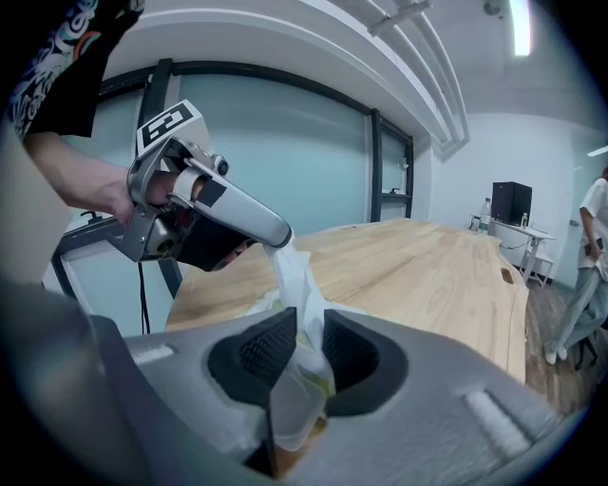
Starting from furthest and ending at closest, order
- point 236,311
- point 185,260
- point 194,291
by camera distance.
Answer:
point 194,291 → point 236,311 → point 185,260

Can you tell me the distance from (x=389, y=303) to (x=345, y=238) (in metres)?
0.384

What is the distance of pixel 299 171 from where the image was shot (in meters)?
0.968

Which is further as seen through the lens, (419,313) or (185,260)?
(419,313)

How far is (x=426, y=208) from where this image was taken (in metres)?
1.667

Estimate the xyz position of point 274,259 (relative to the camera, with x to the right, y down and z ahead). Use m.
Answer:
(-0.028, 0.018, 0.120)

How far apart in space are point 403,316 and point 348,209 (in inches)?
47.88

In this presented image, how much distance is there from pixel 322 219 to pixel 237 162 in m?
0.749

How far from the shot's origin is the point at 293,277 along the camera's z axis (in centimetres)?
11.8

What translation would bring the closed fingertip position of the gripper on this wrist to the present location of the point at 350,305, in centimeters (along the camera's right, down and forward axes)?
(7.7, 5.6, 11.1)

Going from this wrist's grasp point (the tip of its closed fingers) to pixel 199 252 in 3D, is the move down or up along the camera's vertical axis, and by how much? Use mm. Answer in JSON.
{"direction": "up", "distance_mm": 39}

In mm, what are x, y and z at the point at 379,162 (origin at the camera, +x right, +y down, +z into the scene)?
(713, -746, 1233)

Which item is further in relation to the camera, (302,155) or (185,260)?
(302,155)

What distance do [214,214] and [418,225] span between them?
3.484 feet

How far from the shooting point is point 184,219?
0.383ft

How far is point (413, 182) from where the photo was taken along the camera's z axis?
1.735 meters

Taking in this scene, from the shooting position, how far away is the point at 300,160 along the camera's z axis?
3.118 feet

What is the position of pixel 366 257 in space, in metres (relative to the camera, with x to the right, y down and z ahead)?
(0.168, 0.055, 0.390)

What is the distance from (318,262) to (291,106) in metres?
1.089

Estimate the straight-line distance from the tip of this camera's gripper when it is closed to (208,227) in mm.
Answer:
107

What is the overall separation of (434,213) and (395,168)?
2.783 feet

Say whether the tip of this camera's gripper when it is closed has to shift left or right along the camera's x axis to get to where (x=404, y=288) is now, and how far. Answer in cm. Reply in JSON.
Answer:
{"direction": "right", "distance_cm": 19.8}

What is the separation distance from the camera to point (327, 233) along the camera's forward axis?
675 millimetres

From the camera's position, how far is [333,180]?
1.142 m

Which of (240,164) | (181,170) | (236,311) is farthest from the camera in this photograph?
(240,164)

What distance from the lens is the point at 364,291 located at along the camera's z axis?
0.247 meters
